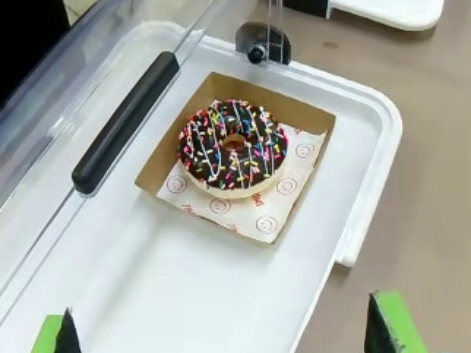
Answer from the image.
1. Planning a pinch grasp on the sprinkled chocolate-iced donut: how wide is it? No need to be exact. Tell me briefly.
Approximately 9 cm.
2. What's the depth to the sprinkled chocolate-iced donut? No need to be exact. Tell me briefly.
Close to 45 cm.
